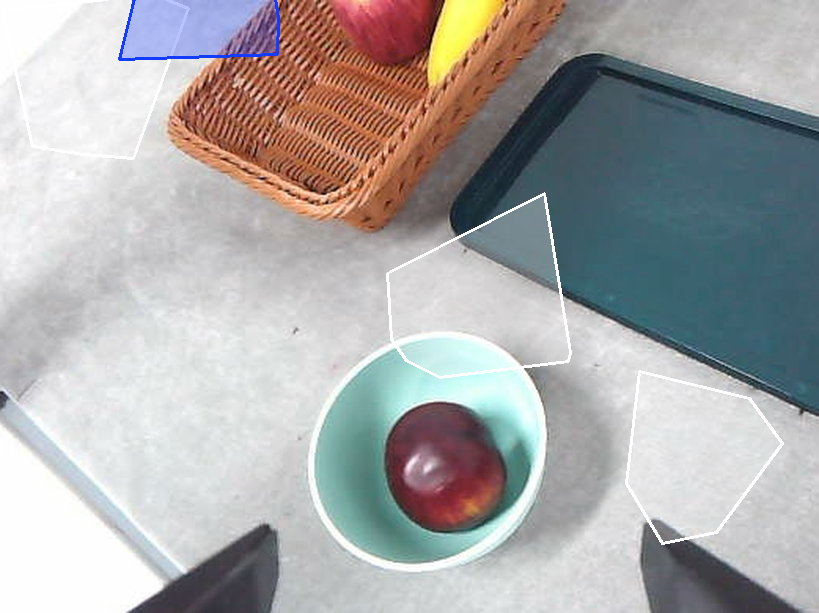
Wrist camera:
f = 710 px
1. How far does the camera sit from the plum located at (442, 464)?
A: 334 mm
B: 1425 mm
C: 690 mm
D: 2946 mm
A
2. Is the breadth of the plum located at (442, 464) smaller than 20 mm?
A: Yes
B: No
B
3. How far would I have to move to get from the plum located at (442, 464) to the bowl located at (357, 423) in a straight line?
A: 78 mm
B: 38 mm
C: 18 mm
A
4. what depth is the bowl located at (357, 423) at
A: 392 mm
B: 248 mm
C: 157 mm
A
